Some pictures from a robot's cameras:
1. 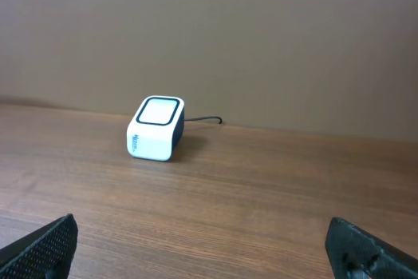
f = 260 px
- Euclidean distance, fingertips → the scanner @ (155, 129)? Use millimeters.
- Measured at the fingertips, my distance to the scanner @ (155, 129) is 387 millimeters.
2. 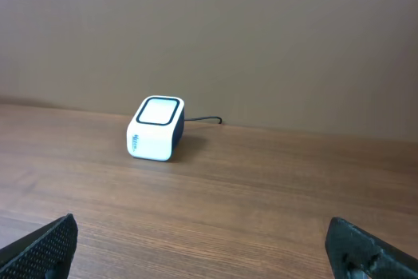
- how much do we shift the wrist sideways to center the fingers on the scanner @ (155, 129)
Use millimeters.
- Measured sideways from the fingers, the position of the scanner @ (155, 129) is 86 millimeters to the left.
